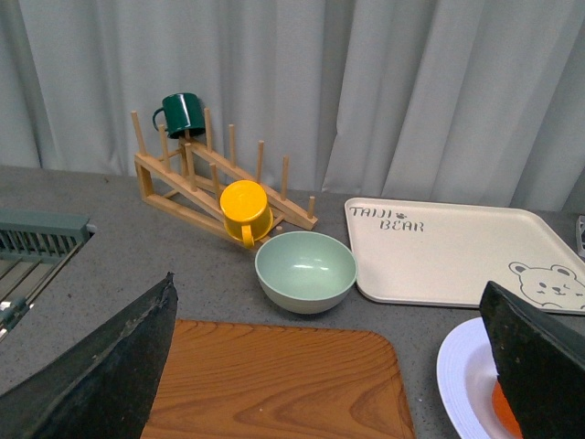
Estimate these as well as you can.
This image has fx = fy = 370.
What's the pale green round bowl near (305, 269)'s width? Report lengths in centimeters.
Around 13.2 centimeters across.
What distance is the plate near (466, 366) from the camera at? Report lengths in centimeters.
Estimated at 40.6 centimeters.
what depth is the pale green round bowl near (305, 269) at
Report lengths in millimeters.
Looks like 540 millimeters.
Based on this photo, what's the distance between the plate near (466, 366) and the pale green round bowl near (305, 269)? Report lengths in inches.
Estimated: 9.4 inches.
